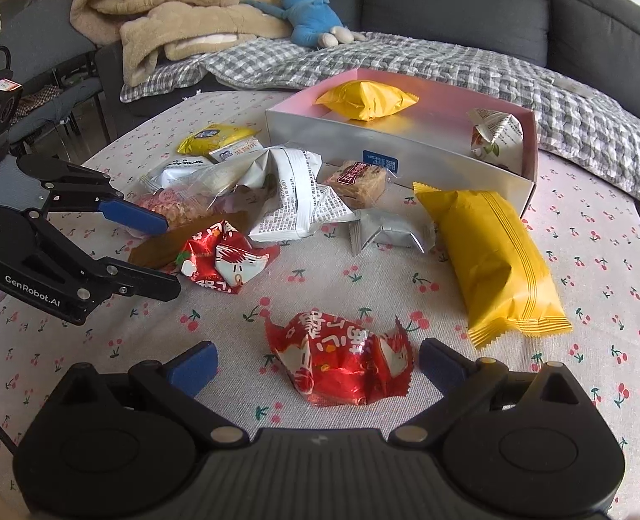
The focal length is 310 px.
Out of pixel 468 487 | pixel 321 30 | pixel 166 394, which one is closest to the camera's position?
pixel 468 487

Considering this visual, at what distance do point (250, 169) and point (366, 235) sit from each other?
0.088 metres

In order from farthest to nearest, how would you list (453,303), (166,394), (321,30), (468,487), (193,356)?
(321,30) → (453,303) → (193,356) → (166,394) → (468,487)

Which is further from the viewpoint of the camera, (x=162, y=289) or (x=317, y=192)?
(x=317, y=192)

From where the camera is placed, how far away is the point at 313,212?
0.196 meters

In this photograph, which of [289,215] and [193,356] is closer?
[193,356]

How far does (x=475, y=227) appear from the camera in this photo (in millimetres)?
161

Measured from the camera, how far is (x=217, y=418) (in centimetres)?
6.0

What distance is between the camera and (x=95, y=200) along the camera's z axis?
18.2 centimetres

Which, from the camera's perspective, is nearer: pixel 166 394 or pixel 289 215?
pixel 166 394

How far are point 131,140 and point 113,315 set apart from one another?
0.378 meters

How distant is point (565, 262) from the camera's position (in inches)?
7.35

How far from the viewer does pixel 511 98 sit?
0.321 m

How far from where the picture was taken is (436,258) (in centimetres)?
19.4

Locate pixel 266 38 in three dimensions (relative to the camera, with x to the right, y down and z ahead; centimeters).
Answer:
(-14.8, -63.0, 71.4)

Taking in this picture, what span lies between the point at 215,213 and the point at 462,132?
11.58 inches

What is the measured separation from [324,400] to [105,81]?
1.208 m

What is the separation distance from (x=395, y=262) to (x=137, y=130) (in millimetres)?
506

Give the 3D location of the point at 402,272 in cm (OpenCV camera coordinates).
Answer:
(5.1, 0.7, 18.8)

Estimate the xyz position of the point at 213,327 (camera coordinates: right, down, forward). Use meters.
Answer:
(-0.060, 0.038, 0.166)

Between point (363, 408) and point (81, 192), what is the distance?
224 mm

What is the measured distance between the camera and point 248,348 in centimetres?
15.6

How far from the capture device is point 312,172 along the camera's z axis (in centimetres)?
19.8
